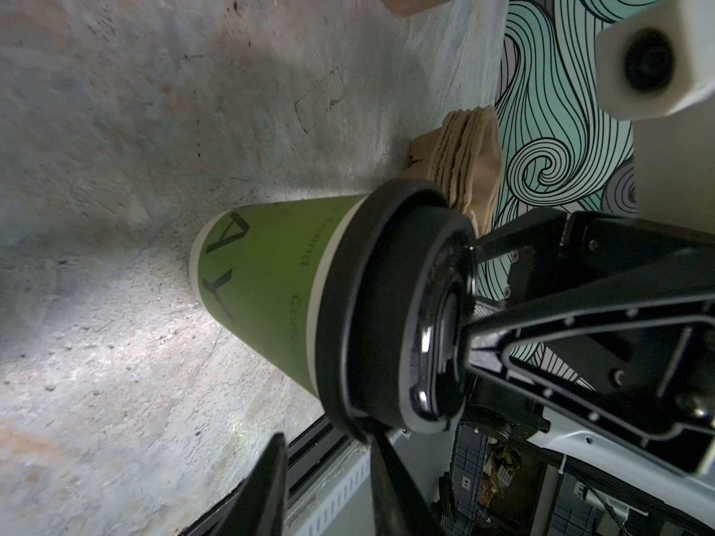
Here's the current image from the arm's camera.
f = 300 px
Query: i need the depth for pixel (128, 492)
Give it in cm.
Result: About 13.8 cm from the camera.
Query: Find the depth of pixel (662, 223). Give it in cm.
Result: Roughly 14.2 cm from the viewpoint.
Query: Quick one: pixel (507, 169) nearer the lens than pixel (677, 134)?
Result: No.
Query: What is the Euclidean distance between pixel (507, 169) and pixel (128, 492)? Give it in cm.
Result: Estimated: 71.0 cm.
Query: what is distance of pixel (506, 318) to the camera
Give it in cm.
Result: Around 10.5 cm.
